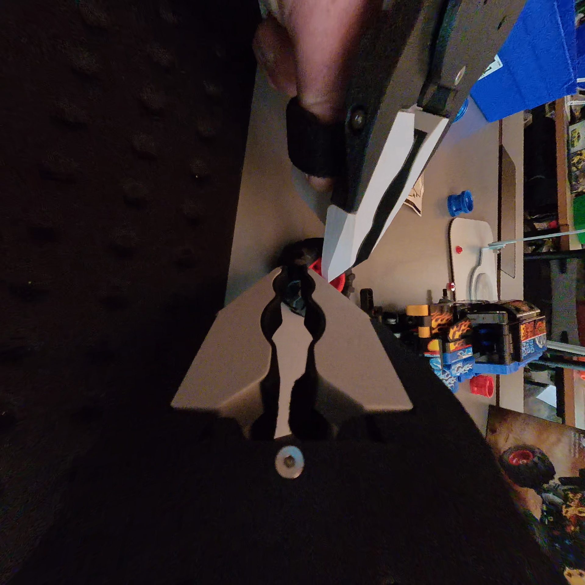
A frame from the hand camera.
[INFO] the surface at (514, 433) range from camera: 0.360 m
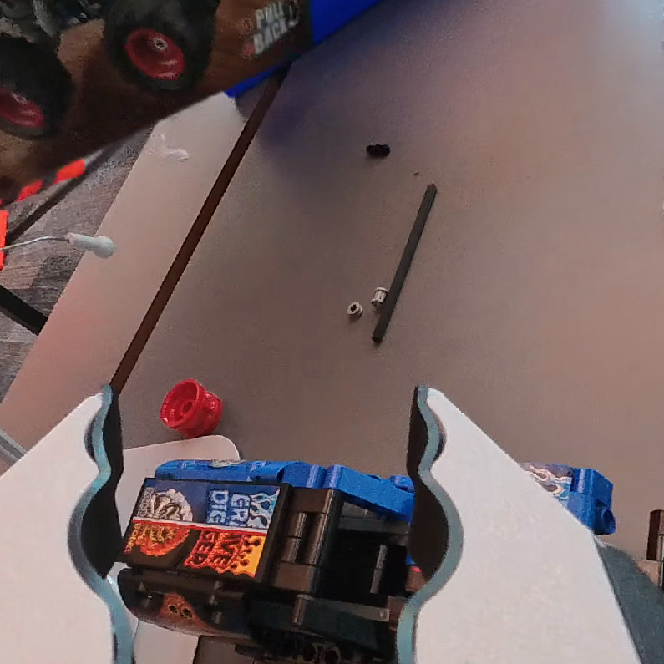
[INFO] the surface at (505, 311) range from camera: 0.310 m
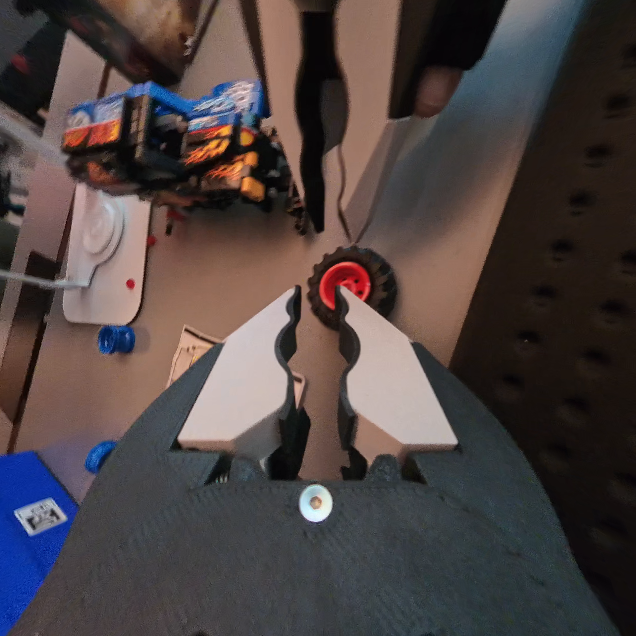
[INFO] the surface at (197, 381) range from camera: 0.079 m
